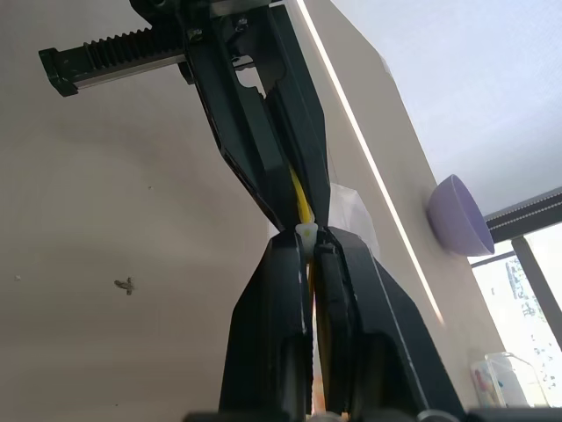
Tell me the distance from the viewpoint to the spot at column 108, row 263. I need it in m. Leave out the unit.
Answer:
0.143
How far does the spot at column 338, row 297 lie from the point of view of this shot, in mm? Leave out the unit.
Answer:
69
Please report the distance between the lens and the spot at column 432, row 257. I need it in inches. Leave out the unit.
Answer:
18.0
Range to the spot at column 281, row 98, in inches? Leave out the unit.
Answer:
4.6
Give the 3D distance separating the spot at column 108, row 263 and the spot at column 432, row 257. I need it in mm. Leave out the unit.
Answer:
420
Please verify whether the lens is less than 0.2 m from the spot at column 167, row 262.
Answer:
Yes.
